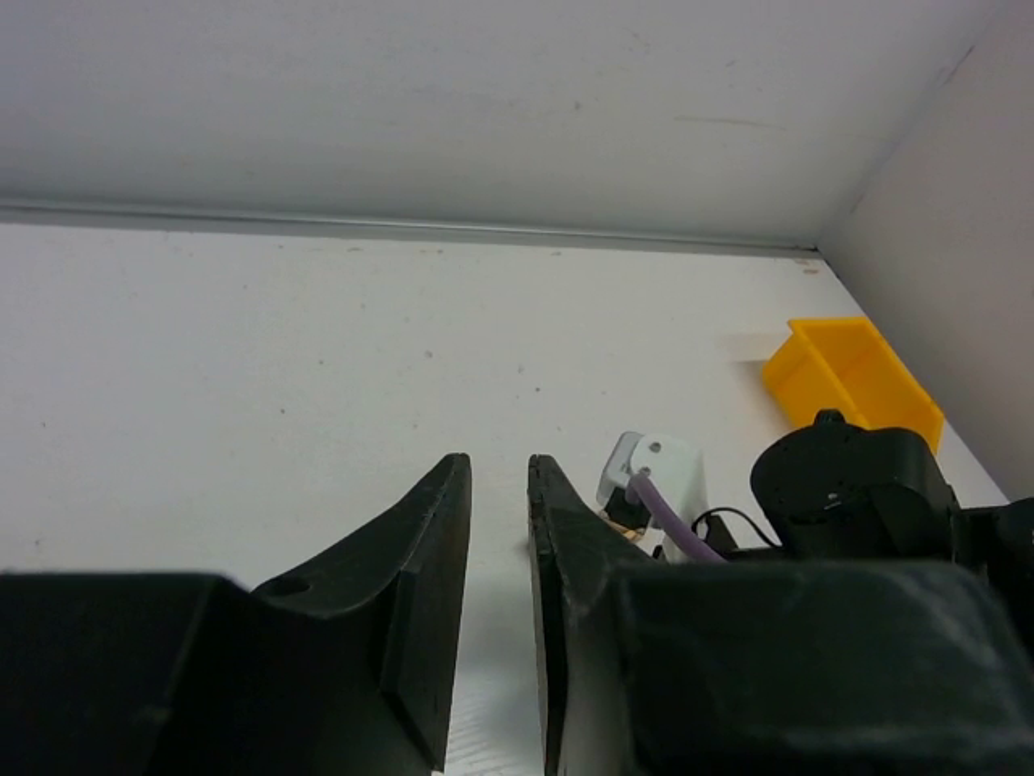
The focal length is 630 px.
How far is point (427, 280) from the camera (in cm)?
62.7
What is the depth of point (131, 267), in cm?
53.3
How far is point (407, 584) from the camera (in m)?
0.080
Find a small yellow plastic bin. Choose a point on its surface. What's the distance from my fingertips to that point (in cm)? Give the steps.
Where the fingertips would meet: pixel (496, 466), depth ≈ 14.9 cm
Small yellow plastic bin: pixel (878, 392), depth ≈ 66.7 cm
Forward = object depth − fingertip depth = 66.7 − 14.9 = 51.8 cm
Right of the fingertips ≈ 38.6 cm
Down from the fingertips ≈ -2.1 cm
Distance = √(forward² + right² + down²) = √(51.8² + 38.6² + (-2.1)²) = 64.6 cm
